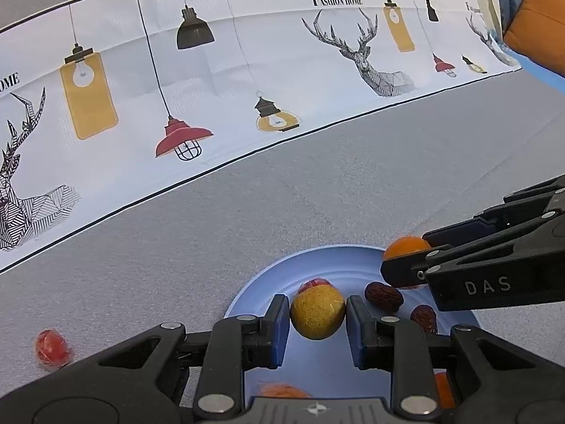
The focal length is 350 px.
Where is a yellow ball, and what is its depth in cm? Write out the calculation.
Pixel: (318, 308)
Edge pixels: (307, 289), (330, 336)
Size in the image = √((330 − 307)² + (336 − 289)²) = 52 px
Real size ≈ 2.2 cm
Depth = focal length × real size / size in the image = 350 × 2.2 / 52 = 14.8 cm
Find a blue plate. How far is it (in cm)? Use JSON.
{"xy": [315, 367], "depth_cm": 23.3}
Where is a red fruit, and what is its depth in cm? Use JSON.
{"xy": [53, 352], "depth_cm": 19.2}
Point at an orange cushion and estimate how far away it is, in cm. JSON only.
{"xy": [560, 30], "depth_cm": 96.3}
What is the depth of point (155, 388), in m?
0.06
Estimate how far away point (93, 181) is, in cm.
34.6
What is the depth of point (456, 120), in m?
0.55
